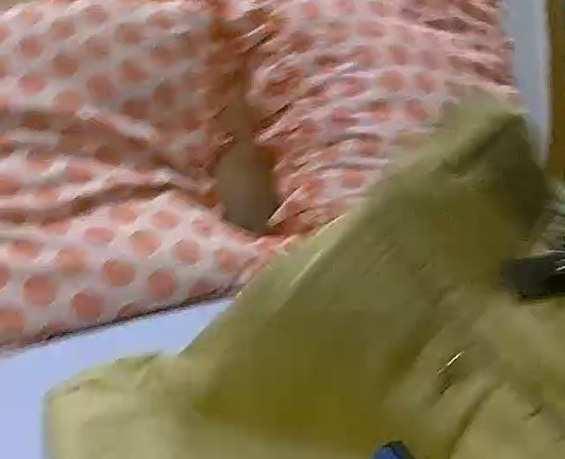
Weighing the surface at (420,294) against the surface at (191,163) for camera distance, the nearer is the surface at (420,294).
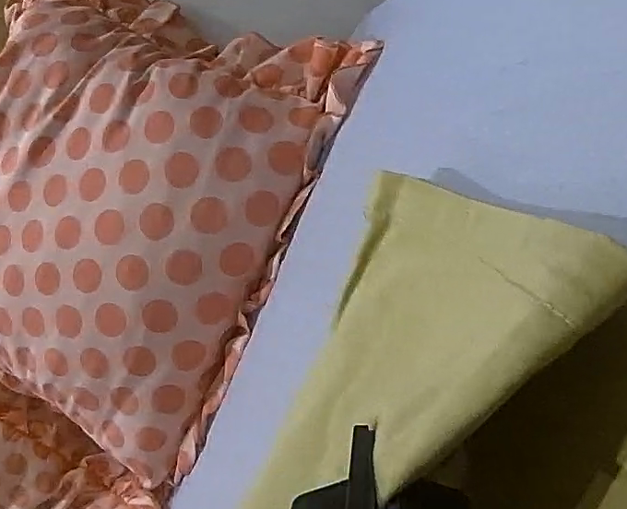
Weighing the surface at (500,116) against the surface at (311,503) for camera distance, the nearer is the surface at (311,503).
